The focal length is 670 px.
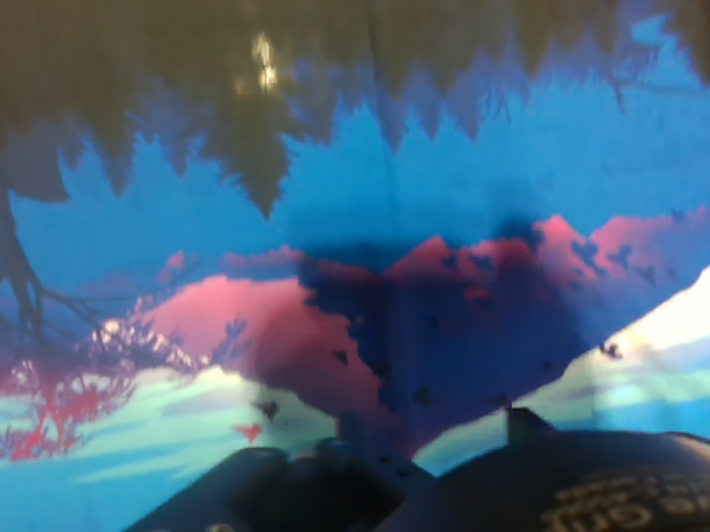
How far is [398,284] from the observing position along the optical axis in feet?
1.40

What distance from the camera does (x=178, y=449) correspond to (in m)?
0.44

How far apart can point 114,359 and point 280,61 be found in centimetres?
21.3

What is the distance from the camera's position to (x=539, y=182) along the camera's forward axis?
423mm

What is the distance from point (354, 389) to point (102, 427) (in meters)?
0.17

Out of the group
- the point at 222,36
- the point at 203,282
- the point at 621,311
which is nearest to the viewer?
the point at 222,36

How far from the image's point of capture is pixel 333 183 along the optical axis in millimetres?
411

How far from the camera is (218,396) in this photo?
1.414 feet

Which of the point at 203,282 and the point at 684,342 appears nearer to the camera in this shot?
the point at 203,282

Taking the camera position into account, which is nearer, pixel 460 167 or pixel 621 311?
pixel 460 167

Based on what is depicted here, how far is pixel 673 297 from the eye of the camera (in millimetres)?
446

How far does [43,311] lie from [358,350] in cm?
20.0

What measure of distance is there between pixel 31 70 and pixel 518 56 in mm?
287

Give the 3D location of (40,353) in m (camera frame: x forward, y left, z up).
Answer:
(0.414, 0.199, -0.056)

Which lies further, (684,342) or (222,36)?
(684,342)

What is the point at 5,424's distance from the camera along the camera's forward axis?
1.381 ft

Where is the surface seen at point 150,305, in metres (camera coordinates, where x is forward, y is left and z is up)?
(0.415, 0.129, -0.025)

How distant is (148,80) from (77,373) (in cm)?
18.8

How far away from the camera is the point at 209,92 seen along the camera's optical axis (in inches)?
15.53

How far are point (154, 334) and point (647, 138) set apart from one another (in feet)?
1.08

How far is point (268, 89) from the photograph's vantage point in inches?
15.64

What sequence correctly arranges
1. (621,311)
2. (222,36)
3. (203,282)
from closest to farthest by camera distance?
1. (222,36)
2. (203,282)
3. (621,311)

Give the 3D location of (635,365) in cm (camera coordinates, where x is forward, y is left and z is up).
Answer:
(45.4, -18.5, -6.6)
